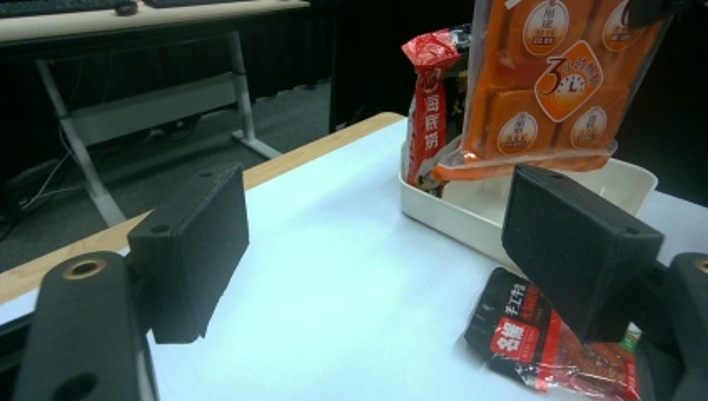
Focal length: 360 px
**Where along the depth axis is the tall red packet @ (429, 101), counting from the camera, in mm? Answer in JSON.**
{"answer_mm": 369}

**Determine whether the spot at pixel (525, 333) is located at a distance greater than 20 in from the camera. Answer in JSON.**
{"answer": false}

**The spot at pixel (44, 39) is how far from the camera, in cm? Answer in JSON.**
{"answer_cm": 81.1}

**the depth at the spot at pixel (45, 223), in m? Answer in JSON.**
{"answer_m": 1.427}

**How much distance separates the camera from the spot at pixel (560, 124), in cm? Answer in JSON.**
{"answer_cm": 29.5}

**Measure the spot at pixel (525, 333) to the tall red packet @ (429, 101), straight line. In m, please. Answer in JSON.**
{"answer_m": 0.233}

